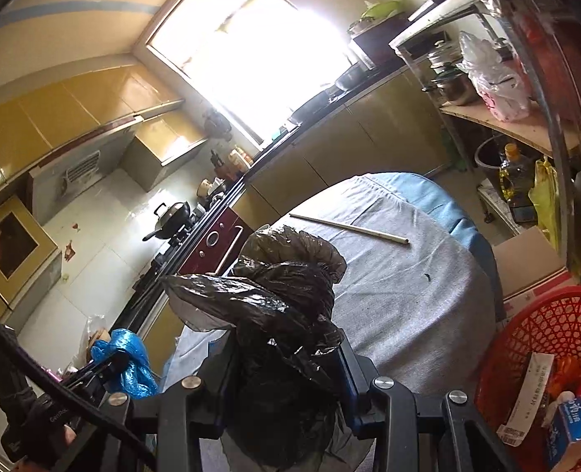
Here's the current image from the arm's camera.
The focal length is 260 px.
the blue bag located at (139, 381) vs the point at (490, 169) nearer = The blue bag located at (139, 381)
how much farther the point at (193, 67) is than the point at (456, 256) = 1608 mm
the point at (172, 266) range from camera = 990 mm
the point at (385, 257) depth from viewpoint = 381 mm
